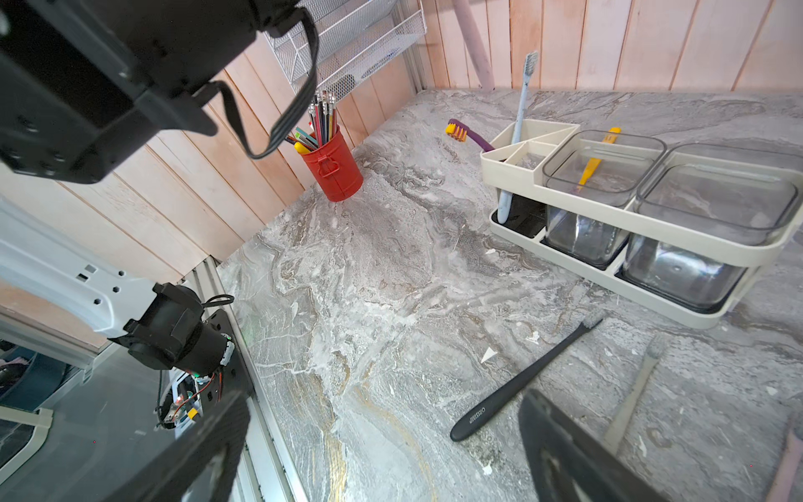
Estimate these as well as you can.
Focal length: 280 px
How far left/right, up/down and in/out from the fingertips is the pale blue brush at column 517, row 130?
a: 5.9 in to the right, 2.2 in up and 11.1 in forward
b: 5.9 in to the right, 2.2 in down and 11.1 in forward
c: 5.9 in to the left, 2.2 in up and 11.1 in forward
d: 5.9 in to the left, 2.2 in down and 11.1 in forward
a
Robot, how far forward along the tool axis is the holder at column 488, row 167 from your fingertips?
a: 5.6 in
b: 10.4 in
b
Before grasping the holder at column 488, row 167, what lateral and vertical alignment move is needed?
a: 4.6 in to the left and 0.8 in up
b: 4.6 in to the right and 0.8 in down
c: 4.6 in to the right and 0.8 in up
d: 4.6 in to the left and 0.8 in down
c
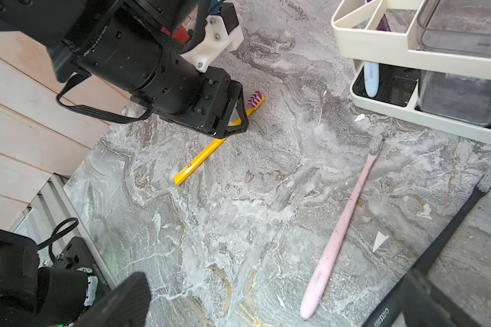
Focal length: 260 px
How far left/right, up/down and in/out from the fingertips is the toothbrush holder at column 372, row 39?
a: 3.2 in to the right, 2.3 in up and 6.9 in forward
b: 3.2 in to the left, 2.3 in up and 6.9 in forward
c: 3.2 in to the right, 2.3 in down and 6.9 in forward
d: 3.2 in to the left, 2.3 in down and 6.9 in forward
a
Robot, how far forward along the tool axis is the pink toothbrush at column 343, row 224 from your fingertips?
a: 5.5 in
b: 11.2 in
a
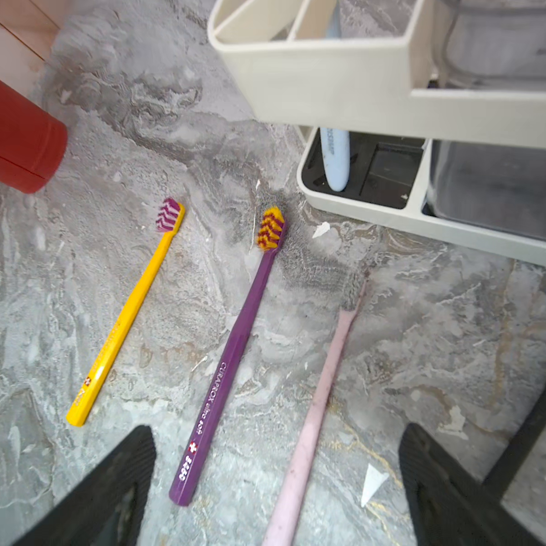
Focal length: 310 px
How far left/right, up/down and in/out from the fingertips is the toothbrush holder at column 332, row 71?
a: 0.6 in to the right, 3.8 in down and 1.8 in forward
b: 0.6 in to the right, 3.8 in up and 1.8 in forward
b
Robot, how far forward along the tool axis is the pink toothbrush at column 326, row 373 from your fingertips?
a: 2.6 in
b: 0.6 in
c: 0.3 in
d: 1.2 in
a
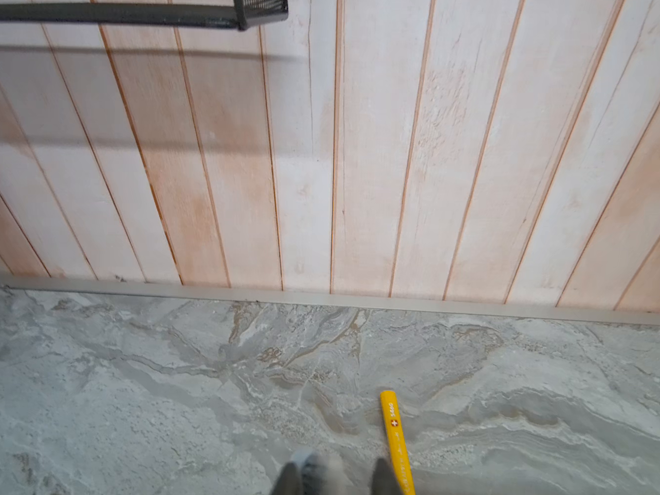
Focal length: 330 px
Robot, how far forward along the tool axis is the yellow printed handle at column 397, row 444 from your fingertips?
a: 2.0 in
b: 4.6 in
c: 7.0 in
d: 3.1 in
b
